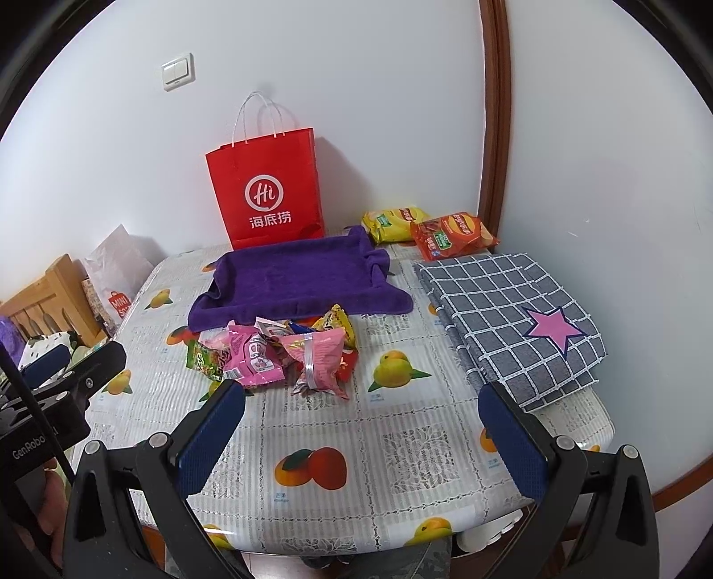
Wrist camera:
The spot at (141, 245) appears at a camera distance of 63.6 centimetres.
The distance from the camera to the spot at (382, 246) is 62.5 centimetres.
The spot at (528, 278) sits 47.1 centimetres from the camera.
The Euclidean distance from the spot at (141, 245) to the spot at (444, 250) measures 87.1 centimetres.
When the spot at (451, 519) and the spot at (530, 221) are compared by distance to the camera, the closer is the spot at (451, 519).
